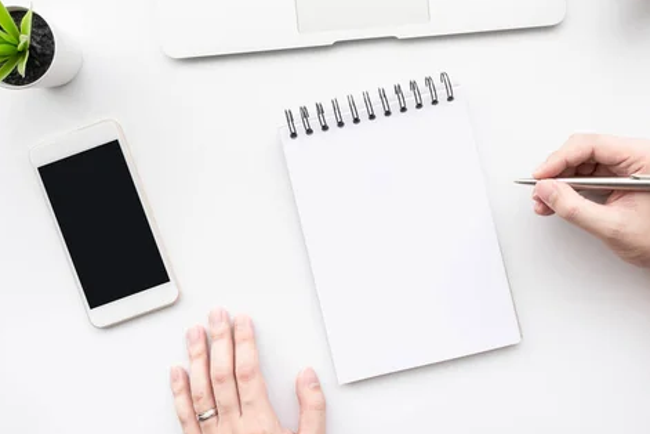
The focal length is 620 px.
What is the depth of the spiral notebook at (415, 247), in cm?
63.3
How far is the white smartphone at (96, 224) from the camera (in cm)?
63.0
